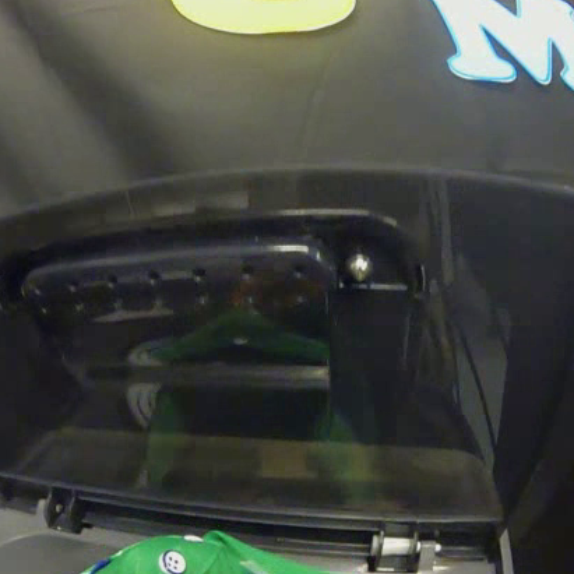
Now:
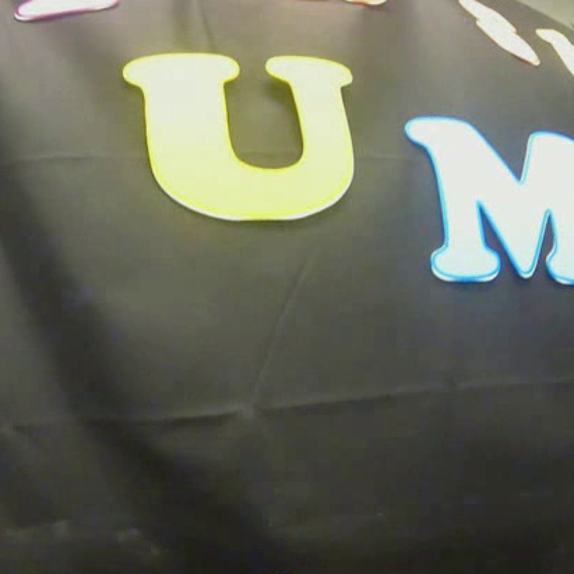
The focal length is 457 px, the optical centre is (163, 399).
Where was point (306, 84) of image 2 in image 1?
out of view
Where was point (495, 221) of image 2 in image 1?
[501, 40]
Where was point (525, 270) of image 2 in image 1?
[542, 78]
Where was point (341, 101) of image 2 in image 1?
out of view
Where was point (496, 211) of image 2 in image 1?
[500, 33]
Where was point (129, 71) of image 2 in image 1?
out of view
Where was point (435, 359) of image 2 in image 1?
[466, 146]
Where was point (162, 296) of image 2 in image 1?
[203, 94]
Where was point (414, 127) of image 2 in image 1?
out of view
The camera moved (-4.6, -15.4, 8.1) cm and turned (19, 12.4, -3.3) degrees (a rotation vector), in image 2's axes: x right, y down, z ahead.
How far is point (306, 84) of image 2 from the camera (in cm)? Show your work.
Same point in image 1: out of view, so can't triangulate
Depth ≈ 48.4 cm
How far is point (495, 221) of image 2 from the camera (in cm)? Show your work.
Same point in image 1: (501, 40)
Lens distortion: too large to triangulate
Depth ≈ 50.0 cm
